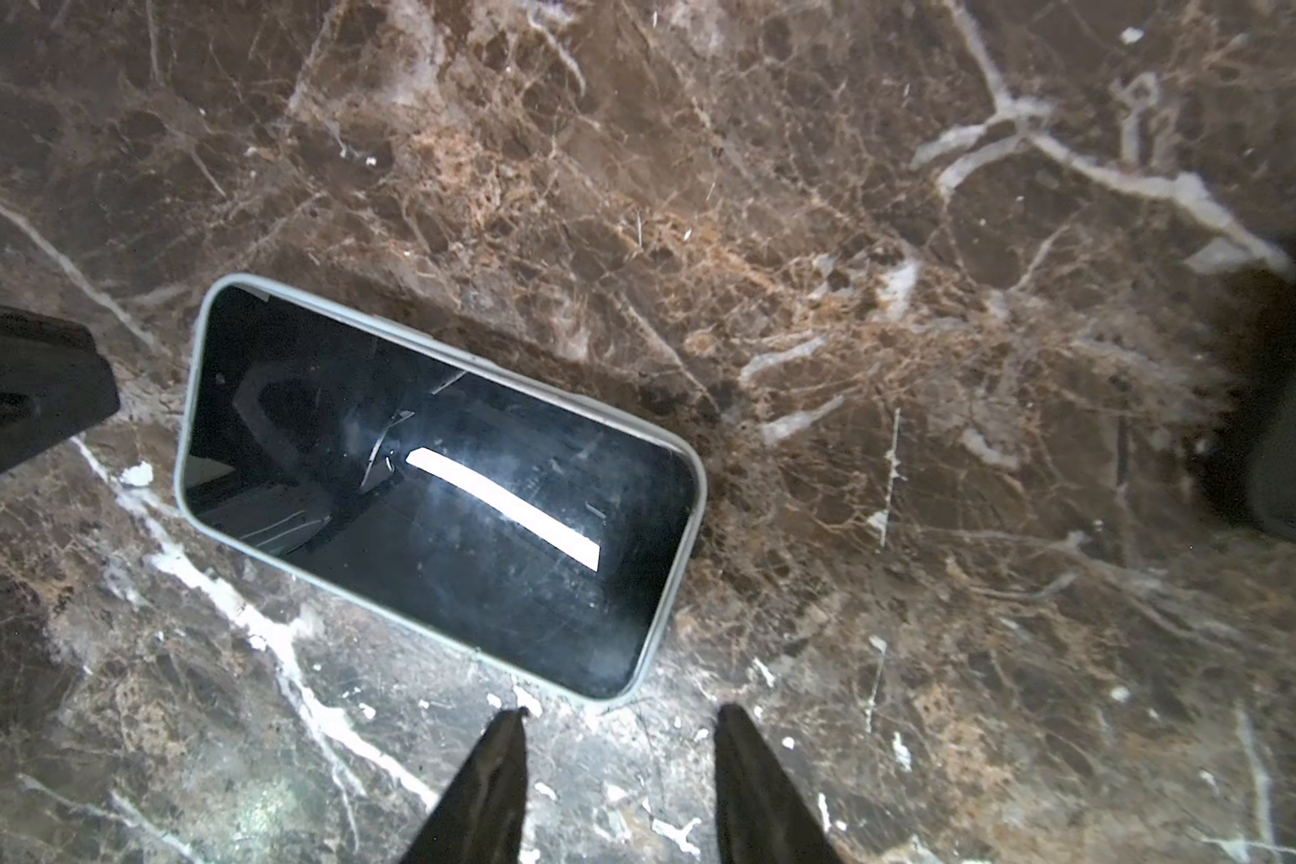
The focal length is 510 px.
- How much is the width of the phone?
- Side to side, the width of the phone is about 7.5cm.
